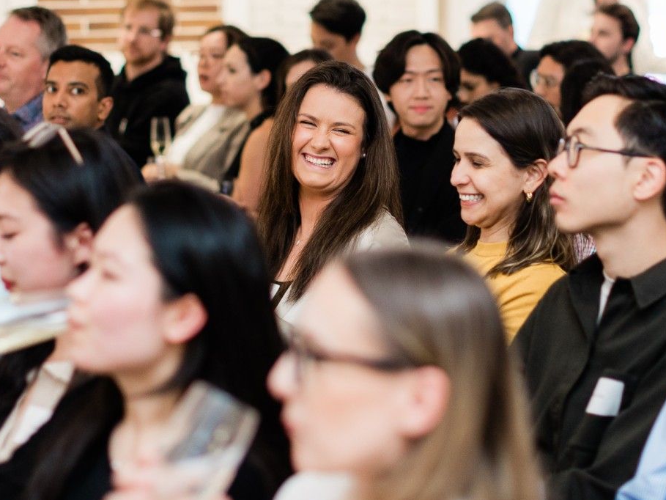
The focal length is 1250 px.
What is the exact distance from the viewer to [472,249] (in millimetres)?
3043

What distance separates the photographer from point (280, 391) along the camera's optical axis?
1.34m

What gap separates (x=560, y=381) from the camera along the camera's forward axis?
7.41ft

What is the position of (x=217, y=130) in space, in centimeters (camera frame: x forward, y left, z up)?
(558, 52, 54)

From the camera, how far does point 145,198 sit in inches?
66.4

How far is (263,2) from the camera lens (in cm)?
753

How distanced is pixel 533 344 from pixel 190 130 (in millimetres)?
3539

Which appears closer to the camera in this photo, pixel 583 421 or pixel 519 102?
pixel 583 421

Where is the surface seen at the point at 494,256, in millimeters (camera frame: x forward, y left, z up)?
(2940, -379, -14)

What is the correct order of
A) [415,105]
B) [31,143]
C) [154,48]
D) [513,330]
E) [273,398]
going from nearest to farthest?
1. [273,398]
2. [31,143]
3. [513,330]
4. [415,105]
5. [154,48]

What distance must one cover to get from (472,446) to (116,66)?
6.39 metres

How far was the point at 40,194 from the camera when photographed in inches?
80.0

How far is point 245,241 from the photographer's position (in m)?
1.68

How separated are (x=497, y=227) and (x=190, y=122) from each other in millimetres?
3026

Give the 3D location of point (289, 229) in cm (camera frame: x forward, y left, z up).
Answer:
(325, 11, 5)

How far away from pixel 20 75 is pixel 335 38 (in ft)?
4.82

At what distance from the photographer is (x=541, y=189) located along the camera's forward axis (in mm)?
2890

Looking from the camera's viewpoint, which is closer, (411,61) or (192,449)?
(192,449)

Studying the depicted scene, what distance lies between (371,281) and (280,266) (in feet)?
6.20

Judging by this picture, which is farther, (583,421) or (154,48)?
(154,48)

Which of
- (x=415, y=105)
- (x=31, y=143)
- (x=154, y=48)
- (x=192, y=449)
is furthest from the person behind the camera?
(x=154, y=48)

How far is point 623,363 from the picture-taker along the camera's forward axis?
85.7 inches

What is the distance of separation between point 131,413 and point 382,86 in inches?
120
